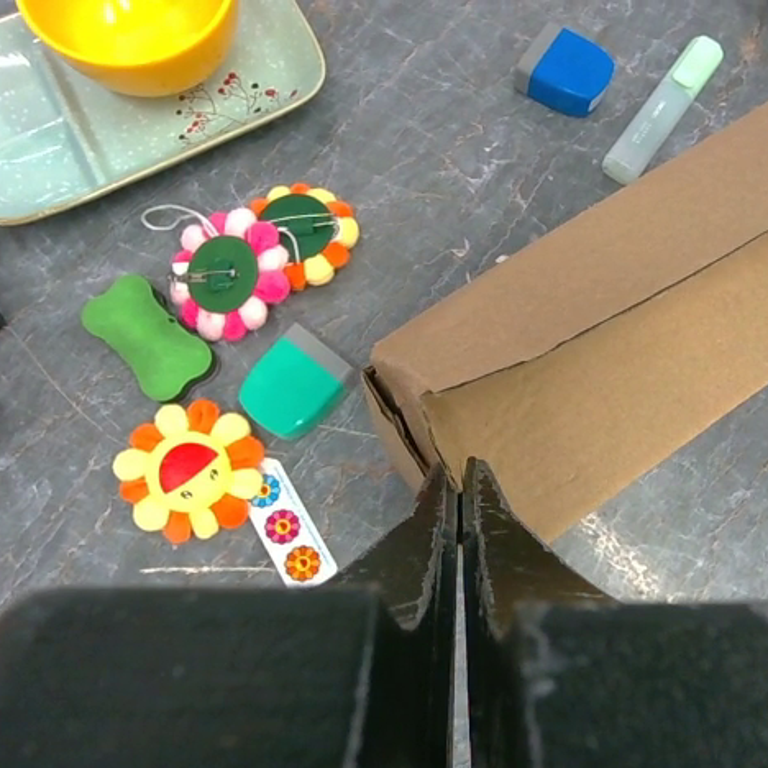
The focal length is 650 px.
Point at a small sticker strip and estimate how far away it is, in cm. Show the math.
Pixel: (302, 558)
Edge pixels: (261, 538), (307, 513)
Size in the image = √((307 − 261)² + (538 − 513)²) = 52 px
Physical size ≈ 2.6 cm
Distance = focal length × physical size ÷ size in the image = 650 × 2.6 ÷ 52 = 32.5 cm
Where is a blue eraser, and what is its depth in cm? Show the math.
Pixel: (565, 73)
Edge pixels: (527, 52), (605, 91)
Size in the image = √((605 − 527)² + (91 − 52)²) = 87 px
Physical size ≈ 5.3 cm
Distance = focal length × physical size ÷ size in the image = 650 × 5.3 ÷ 87 = 39.6 cm
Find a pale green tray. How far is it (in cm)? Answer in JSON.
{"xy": [36, 140], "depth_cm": 36.9}
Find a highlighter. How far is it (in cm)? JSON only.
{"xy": [630, 155], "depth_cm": 38.3}
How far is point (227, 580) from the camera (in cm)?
32.3
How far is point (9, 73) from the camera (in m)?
0.372
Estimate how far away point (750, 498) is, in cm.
34.5
